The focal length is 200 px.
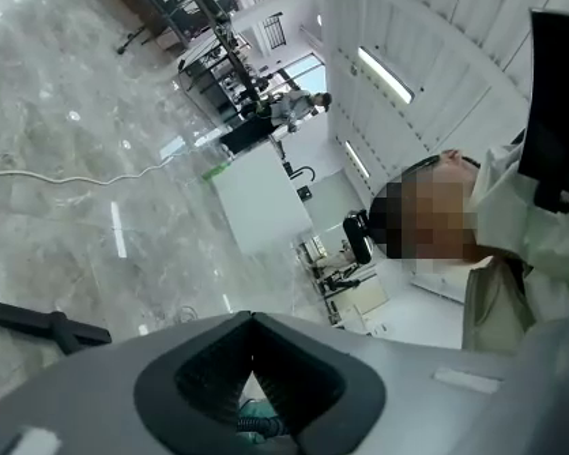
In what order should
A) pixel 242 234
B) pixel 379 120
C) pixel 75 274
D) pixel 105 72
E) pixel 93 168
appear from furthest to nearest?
1. pixel 379 120
2. pixel 242 234
3. pixel 105 72
4. pixel 93 168
5. pixel 75 274

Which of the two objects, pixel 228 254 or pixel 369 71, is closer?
pixel 228 254

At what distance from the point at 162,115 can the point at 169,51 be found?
195.2cm

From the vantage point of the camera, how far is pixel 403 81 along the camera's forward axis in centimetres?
248.9

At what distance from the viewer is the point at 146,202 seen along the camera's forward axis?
27.89 inches

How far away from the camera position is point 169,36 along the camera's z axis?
1.773 metres

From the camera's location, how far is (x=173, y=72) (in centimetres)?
185.2

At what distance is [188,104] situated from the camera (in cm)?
187.0

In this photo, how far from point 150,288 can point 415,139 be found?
400.0 cm

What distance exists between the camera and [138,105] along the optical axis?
896 millimetres

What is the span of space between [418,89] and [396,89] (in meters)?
0.345

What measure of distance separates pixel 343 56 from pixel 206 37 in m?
2.704

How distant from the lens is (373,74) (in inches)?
117.76

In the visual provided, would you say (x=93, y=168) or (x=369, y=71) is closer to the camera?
(x=93, y=168)

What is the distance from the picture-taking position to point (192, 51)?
2.172 meters

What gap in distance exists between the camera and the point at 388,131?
12.177 ft

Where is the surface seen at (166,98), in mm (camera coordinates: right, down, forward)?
(-956, -1086, 1353)

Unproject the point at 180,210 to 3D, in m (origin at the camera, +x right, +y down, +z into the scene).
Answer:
(-0.513, -0.082, 0.930)

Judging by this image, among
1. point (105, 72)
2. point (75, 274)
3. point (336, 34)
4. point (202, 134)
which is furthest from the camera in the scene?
point (336, 34)

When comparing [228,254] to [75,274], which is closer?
[75,274]

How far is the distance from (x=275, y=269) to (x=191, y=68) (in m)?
3.248

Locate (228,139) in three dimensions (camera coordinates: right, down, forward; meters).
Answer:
(-0.712, -1.146, 2.451)

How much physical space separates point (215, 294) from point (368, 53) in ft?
11.621
